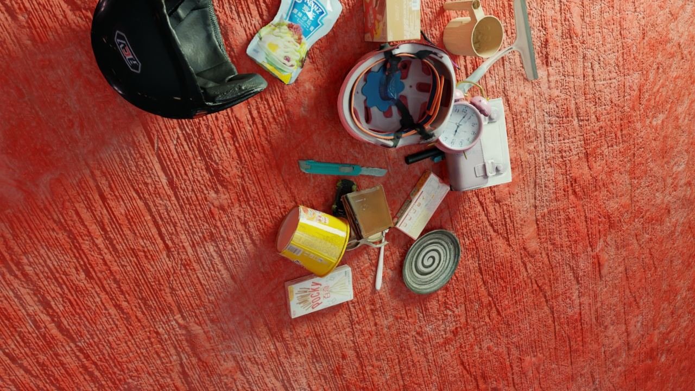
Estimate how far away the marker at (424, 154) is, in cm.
116.4
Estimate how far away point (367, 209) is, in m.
1.045
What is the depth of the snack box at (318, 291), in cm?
114.1
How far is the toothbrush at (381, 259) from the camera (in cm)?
119.6
